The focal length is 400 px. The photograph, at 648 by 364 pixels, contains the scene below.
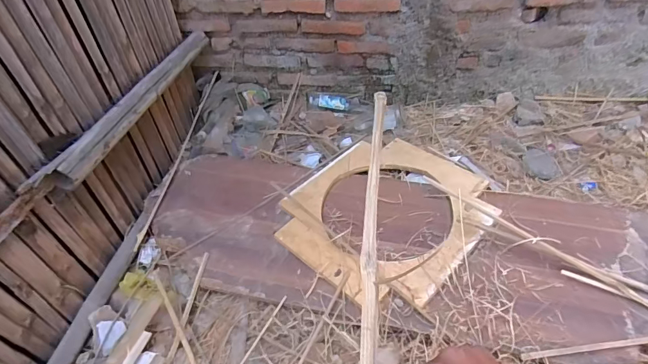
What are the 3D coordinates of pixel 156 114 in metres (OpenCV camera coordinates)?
(-0.493, -0.198, 1.174)

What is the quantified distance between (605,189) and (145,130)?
1258 mm

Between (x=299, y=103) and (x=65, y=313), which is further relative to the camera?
(x=299, y=103)

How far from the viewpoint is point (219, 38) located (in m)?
1.396

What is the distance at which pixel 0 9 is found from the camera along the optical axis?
71.1 cm

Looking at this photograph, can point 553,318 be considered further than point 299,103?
No

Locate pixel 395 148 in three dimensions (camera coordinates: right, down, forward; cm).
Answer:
(21.0, -9.8, 117.7)

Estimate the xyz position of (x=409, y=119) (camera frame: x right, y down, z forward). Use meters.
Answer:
(0.284, -0.207, 1.330)

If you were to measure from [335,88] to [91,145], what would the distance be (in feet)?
2.701

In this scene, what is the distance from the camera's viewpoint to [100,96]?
37.57 inches

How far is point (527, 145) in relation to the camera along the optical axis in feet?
3.890

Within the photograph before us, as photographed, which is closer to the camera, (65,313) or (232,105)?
(65,313)

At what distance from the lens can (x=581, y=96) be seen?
1325mm

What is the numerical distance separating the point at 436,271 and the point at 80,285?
79.3 centimetres

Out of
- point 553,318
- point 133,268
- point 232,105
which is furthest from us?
point 232,105

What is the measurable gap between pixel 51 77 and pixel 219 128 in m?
0.513

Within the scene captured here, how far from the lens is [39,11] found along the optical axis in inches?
31.02

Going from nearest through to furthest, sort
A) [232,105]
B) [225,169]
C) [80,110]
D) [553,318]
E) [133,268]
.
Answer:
[553,318] → [80,110] → [133,268] → [225,169] → [232,105]

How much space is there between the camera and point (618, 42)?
48.09 inches

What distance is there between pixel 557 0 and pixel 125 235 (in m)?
1.393

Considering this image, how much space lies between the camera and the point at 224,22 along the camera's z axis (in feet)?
4.393

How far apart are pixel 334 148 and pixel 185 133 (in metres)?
0.502

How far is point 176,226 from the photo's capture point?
41.14 inches
